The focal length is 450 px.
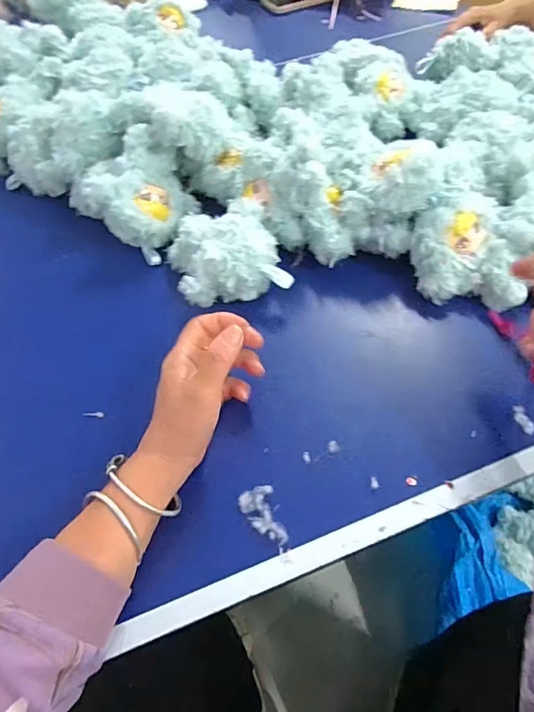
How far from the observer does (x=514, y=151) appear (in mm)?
487

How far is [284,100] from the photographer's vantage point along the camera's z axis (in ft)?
1.89

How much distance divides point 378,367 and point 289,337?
97 millimetres

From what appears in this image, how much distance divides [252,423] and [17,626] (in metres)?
0.23

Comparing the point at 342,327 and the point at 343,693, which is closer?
the point at 342,327

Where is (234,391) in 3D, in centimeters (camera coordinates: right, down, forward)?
(-2.9, 3.3, 41.0)

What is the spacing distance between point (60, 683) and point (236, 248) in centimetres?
37.4

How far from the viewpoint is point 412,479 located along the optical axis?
37.9 centimetres

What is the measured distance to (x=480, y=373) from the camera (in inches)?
16.84

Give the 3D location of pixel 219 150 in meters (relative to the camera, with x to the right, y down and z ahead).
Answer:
(-0.058, -0.249, 0.543)

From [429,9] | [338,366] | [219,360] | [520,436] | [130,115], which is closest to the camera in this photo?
[219,360]

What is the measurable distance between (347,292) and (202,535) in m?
0.29

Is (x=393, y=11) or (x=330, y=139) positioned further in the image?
(x=393, y=11)

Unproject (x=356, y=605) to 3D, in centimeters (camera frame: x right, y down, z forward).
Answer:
(16.1, 45.0, 80.7)

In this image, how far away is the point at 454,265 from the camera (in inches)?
17.79

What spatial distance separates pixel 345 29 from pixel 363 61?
257 millimetres

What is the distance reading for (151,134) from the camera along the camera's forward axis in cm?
51.1

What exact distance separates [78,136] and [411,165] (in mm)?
379

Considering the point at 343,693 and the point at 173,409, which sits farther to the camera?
the point at 343,693

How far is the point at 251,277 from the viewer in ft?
1.52

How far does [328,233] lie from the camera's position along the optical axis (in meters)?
0.48

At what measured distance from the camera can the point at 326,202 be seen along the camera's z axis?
1.581 ft

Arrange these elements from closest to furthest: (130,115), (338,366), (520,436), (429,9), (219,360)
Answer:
(219,360), (520,436), (338,366), (130,115), (429,9)
